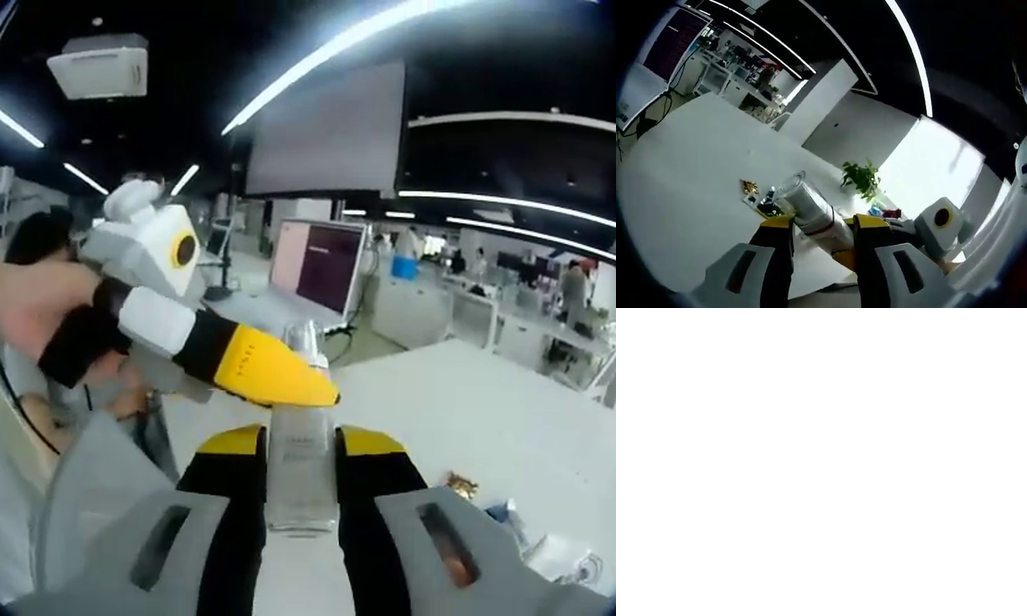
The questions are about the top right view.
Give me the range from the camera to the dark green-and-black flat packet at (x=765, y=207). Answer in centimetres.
39.1 cm
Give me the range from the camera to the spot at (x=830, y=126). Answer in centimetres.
385.3 cm
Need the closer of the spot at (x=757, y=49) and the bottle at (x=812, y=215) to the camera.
the bottle at (x=812, y=215)
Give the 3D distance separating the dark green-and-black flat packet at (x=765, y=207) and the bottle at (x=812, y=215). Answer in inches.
14.9 in
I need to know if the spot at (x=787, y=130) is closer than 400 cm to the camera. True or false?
true
